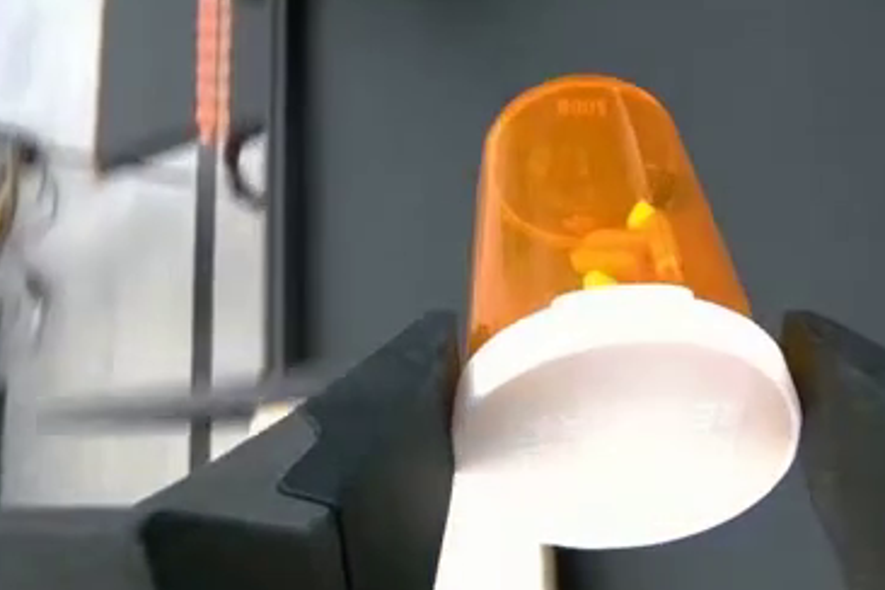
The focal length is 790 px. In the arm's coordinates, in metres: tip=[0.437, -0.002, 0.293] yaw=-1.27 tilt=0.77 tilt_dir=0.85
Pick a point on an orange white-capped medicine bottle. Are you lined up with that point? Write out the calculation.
Orange white-capped medicine bottle: pixel (627, 417)
Spot straight below the gripper: (618, 358)
Error right in the picture: about 0.008 m
Error up in the picture: about -0.009 m
Picture right, in the arm's axes = (cos(yaw), sin(yaw)) = (cos(-1.27), sin(-1.27)) = (0.296, -0.955)
Picture up, in the arm's axes = (-sin(yaw), cos(yaw)) = (0.955, 0.296)
Move = error right * picture right + error up * picture up = 0.008 * (0.296, -0.955) + (-0.009) * (0.955, 0.296) = (-0.006, -0.010) m
New position = tip + move = (0.437, -0.002) + (-0.006, -0.010) = (0.431, -0.012) m
Length of the move = sqrt((-0.006)^2 + (-0.010)^2) = 0.012 m
Lined up (within 0.02 m)? 0.012 < 0.02, so yes
